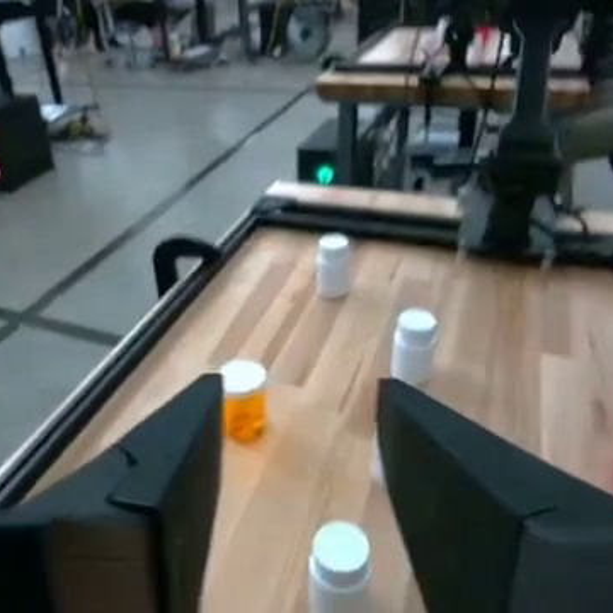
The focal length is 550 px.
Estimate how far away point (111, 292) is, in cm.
235.8
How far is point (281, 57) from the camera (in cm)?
586.4
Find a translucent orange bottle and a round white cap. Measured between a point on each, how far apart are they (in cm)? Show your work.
Translucent orange bottle: pixel (244, 373), depth ≈ 49.0 cm
Round white cap: pixel (343, 547), depth ≈ 34.2 cm
Gap across the image ≈ 11.2 cm
Depth gap = 49.0 - 34.2 = 14.8 cm
Straight-line distance = √(gap across the image² + depth gap²) = √(11.2² + 14.8²) = 18.6 cm
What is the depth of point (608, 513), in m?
0.059
